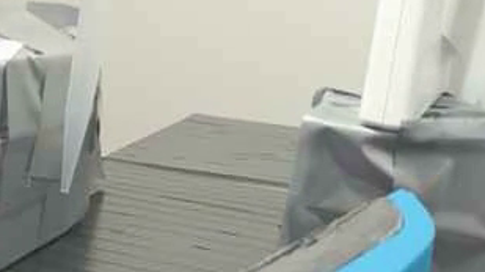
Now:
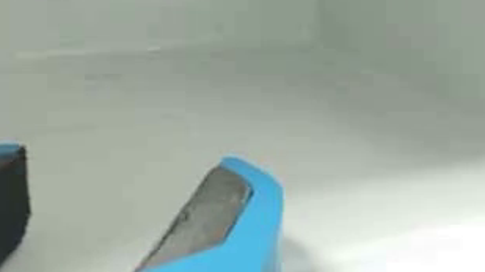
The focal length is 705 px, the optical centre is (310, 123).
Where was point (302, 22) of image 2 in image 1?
out of view
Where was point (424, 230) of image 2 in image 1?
out of view
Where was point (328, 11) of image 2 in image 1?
out of view
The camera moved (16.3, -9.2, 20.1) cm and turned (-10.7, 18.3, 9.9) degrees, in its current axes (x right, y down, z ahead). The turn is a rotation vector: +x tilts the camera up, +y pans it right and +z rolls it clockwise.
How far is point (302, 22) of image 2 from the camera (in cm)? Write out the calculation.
Same point in image 1: out of view, so can't triangulate
Estimated depth ≈ 43.8 cm
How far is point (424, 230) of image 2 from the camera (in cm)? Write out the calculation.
Same point in image 1: out of view, so can't triangulate
Estimated depth ≈ 21.6 cm
